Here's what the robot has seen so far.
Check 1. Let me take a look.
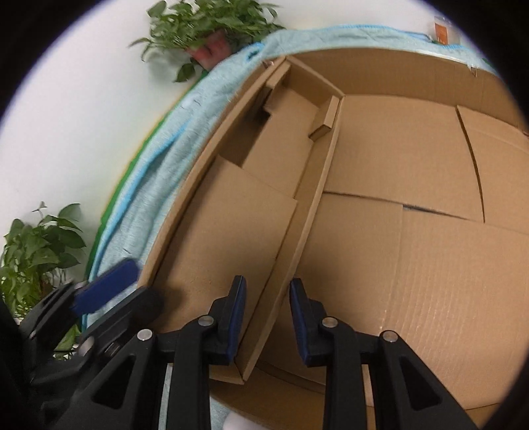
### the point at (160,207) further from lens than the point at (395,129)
Yes

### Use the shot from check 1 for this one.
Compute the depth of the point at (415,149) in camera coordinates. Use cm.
About 15.6 cm

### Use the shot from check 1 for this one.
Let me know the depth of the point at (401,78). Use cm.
About 15.9 cm

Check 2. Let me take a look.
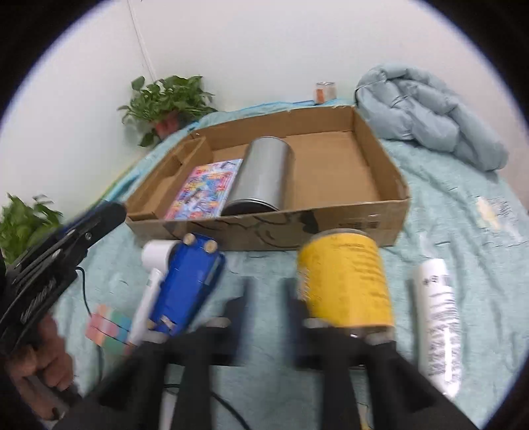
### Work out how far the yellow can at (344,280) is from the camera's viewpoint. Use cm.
About 12.4 cm

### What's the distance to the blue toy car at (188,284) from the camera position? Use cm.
About 20.9 cm

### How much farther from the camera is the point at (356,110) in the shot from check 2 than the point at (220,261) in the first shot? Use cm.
22.8 cm

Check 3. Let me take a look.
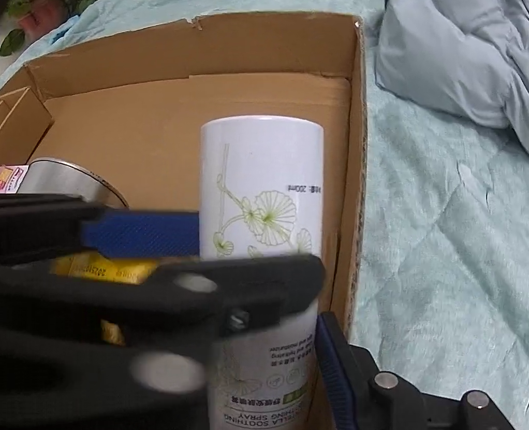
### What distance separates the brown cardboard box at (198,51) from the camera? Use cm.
About 29.0 cm

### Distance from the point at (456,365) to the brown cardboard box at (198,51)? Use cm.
About 34.0 cm

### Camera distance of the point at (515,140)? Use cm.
About 22.5 cm

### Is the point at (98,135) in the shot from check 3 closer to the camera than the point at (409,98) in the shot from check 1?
No

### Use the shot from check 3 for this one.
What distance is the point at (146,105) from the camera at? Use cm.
About 30.4 cm

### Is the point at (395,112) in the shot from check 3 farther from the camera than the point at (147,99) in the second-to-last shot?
No

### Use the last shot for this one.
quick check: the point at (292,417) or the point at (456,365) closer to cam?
The point at (292,417)

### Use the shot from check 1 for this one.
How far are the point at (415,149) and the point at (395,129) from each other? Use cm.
About 3.7 cm

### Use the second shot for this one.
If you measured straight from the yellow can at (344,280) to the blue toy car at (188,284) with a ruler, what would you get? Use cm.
About 16.4 cm

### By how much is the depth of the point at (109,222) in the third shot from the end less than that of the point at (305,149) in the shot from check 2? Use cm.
11.7 cm

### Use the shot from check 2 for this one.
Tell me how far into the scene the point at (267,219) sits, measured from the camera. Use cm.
About 21.2 cm

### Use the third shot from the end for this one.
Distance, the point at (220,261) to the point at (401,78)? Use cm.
About 29.2 cm

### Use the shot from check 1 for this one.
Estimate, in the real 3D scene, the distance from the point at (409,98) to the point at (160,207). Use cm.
About 38.7 cm

